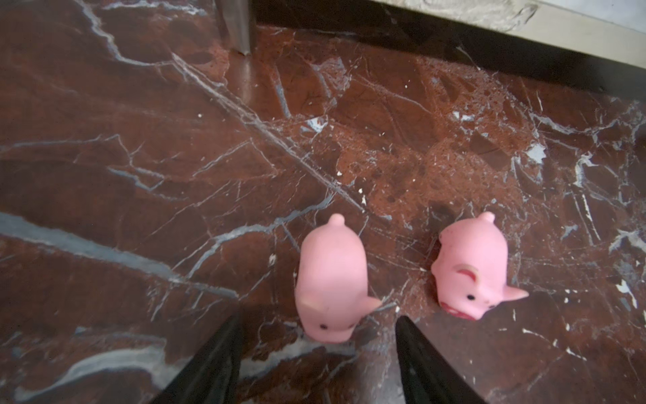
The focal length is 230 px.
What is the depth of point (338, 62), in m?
0.16
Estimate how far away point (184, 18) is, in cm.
14.3
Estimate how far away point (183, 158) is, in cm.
11.7
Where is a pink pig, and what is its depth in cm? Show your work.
Location: (469, 265)
Opposite edges: (436, 283), (507, 253)
Size in the image = √((507 - 436)² + (283 - 253)²) = 77 px
True size ≈ 3.7 cm
Depth = focal length · true size / size in the image = 230 · 3.7 / 77 = 11.1 cm
